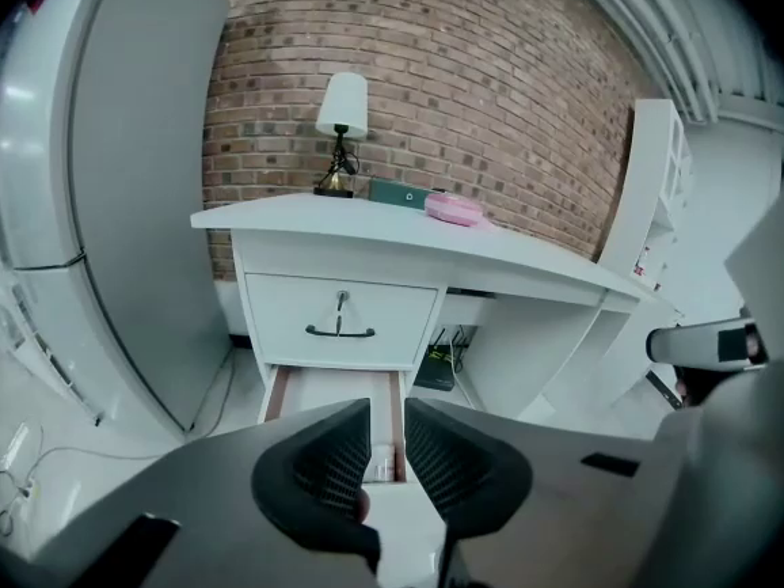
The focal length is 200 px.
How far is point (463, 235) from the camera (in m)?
0.30
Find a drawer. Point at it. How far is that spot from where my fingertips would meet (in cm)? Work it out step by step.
Where the fingertips would meet: pixel (402, 393), depth: about 11.0 cm
Drawer: pixel (296, 311), depth: about 33.2 cm
Forward = object depth - fingertip depth = 33.2 - 11.0 = 22.2 cm
Right of the fingertips: about -16.5 cm
Down from the fingertips: about -3.1 cm
Straight-line distance = sqrt(forward^2 + right^2 + down^2) = sqrt(22.2^2 + (-16.5)^2 + (-3.1)^2) = 27.8 cm
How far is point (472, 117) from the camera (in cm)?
66.0
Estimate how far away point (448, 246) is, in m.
0.24
